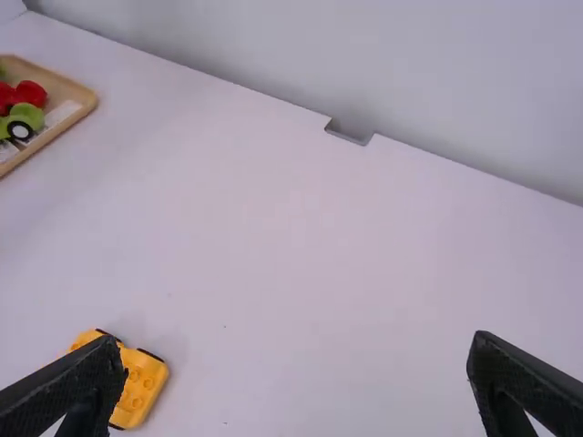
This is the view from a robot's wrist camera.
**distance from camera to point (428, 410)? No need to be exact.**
0.30 m

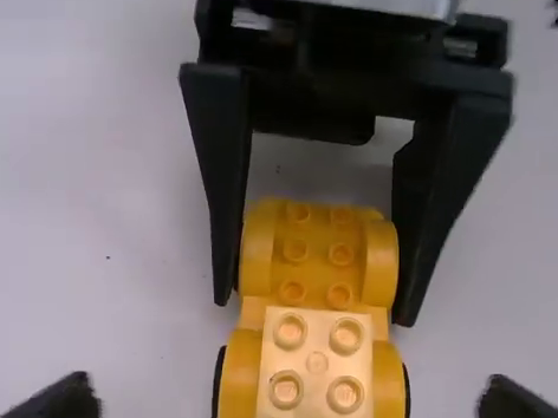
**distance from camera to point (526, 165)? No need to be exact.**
0.22 m

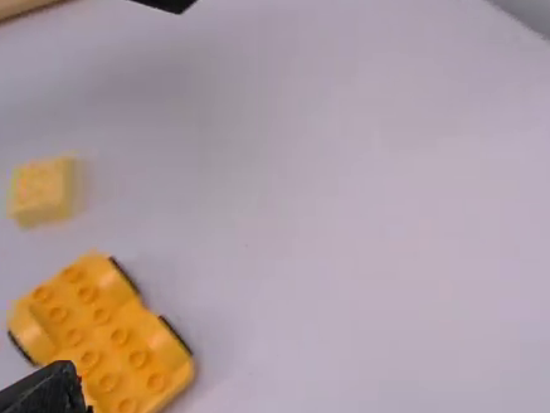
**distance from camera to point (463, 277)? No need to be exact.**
0.28 m

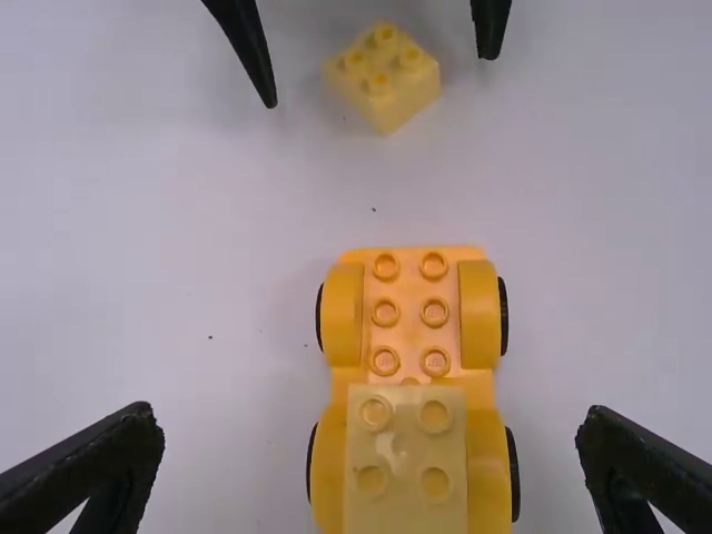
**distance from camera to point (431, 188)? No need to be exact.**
0.18 m

